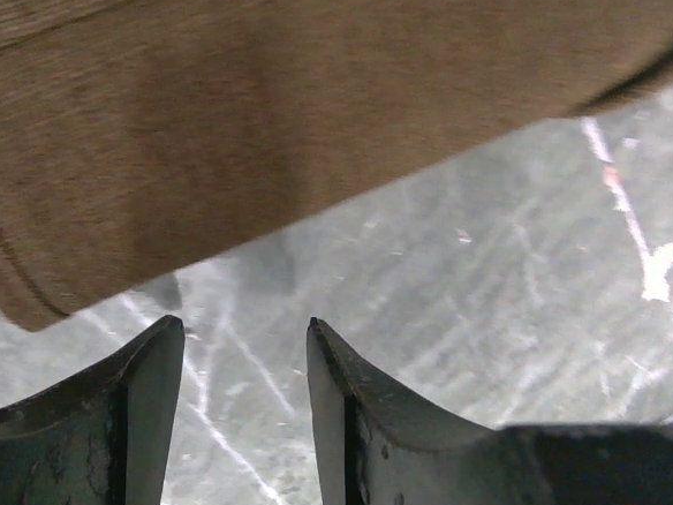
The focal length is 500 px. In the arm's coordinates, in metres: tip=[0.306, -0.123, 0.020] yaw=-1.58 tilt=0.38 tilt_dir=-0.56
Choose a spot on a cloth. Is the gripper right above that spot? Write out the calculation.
Cloth: pixel (127, 125)
Spot straight below the gripper: (237, 300)
Error right in the picture ≈ -0.026 m
Error up in the picture ≈ 0.064 m
Picture right, in the arm's axes = (cos(yaw), sin(yaw)) = (cos(-1.58), sin(-1.58)) = (-0.009, -1.000)
Picture up, in the arm's axes = (-sin(yaw), cos(yaw)) = (1.000, -0.009)
Move = error right · picture right + error up · picture up = -0.026 · (-0.009, -1.000) + 0.064 · (1.000, -0.009) = (0.064, 0.025) m
Goal = tip + move = (0.306, -0.123) + (0.064, 0.025) = (0.370, -0.098) m
Distance to move = √(0.064² + 0.025²) = 0.069 m
Lined up (within 0.02 m)? 0.069 ≥ 0.02, so no
